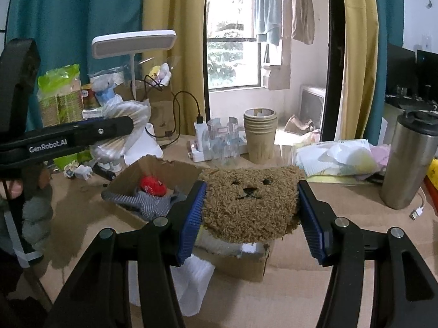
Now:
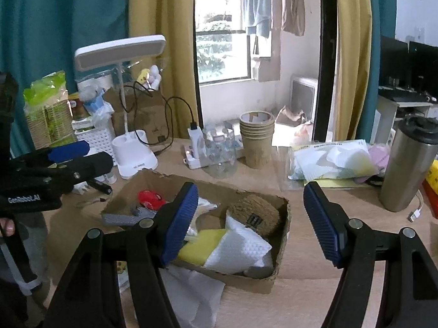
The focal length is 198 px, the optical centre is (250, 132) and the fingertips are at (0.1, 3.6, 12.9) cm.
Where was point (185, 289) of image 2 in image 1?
[178, 273]
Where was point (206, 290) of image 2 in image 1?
[195, 272]
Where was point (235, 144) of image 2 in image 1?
[238, 140]
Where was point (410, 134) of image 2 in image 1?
[409, 125]
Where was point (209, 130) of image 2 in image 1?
[214, 123]
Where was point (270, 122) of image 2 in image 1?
[273, 116]
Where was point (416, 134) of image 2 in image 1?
[415, 125]
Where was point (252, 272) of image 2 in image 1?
[243, 257]
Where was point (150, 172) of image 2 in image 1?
[153, 159]
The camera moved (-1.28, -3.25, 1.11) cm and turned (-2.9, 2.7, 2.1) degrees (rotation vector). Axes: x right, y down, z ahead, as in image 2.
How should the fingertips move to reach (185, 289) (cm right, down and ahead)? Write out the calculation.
Same point in image 1: (178, 273)
Lens distortion: too large to triangulate
Depth ~ 17.2 cm
Right of the camera ~ -7.8 cm
Down from the camera ~ 19.1 cm
Offset = (right, down, depth) - fingertips = (-7.8, 19.1, 17.2) - (0.1, 3.6, 12.9) = (-7.9, 15.5, 4.3) cm
Between the fingers? no
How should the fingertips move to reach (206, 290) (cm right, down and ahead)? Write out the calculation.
Same point in image 1: (195, 272)
Lens distortion: too large to triangulate
Depth ~ 16.5 cm
Right of the camera ~ -5.0 cm
Down from the camera ~ 17.9 cm
Offset = (right, down, depth) - fingertips = (-5.0, 17.9, 16.5) - (0.1, 3.6, 12.9) = (-5.1, 14.3, 3.6) cm
Between the fingers? no
